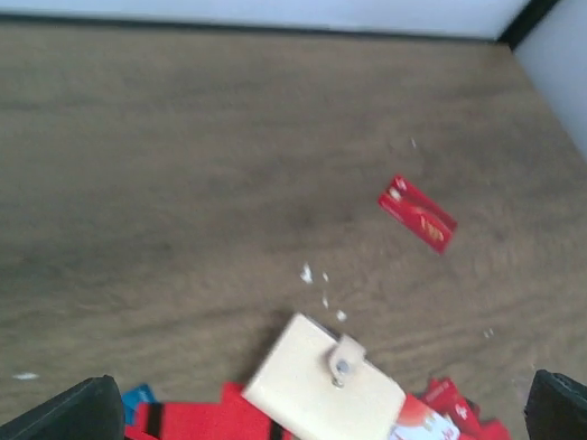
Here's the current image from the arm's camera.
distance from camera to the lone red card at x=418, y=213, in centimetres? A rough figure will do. Roughly 46 centimetres.
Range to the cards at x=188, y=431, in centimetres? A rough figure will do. Approximately 29 centimetres.
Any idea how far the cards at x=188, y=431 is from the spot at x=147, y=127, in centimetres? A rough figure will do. Estimated: 26 centimetres.
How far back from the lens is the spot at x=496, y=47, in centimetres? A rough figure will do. Approximately 69 centimetres.
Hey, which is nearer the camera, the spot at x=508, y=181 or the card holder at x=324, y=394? Should be the card holder at x=324, y=394.
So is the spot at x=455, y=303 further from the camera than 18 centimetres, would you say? Yes
